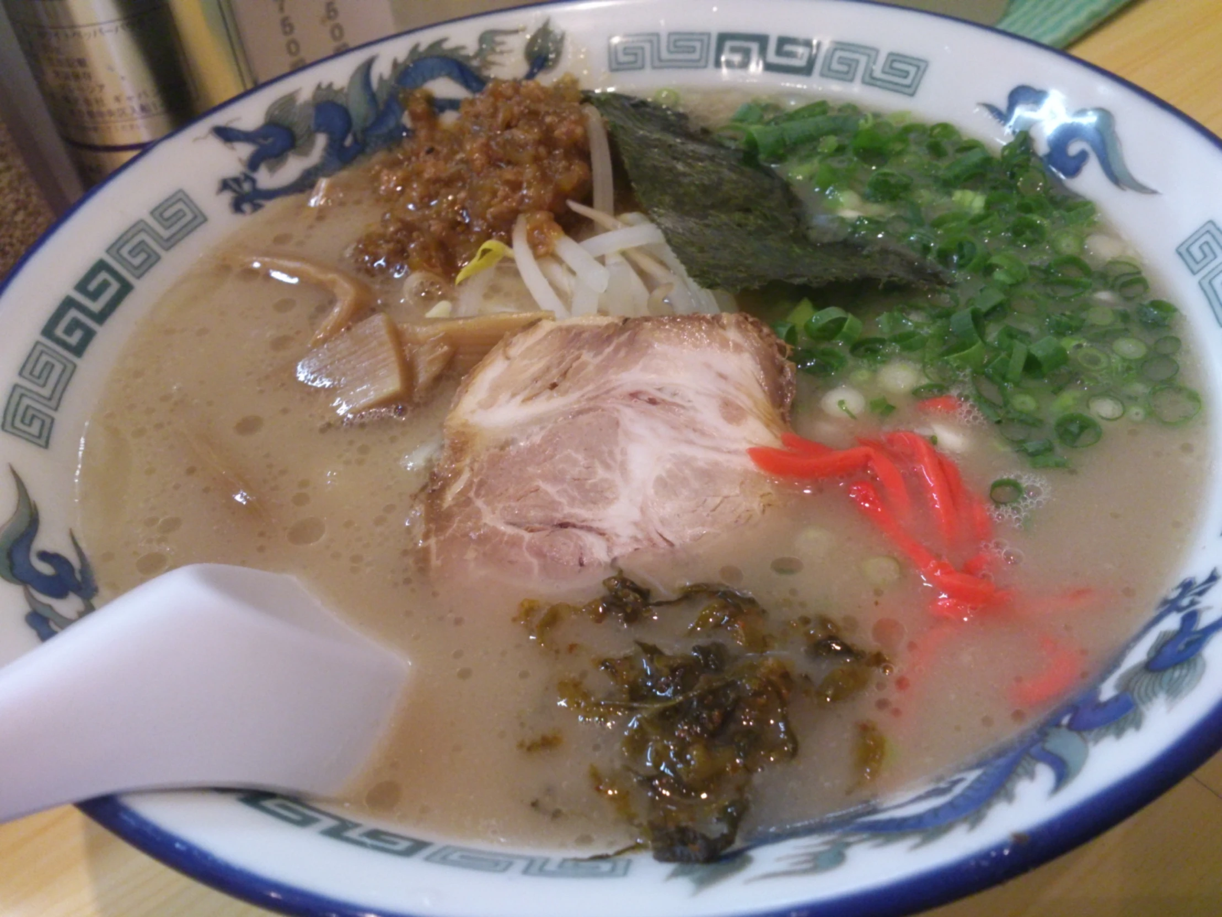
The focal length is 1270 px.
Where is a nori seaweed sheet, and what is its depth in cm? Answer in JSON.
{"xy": [734, 208], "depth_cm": 24.0}
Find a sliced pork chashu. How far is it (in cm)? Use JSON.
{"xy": [605, 443], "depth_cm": 20.0}
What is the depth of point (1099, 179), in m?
0.234
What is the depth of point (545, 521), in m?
0.194
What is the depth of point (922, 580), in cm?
18.5
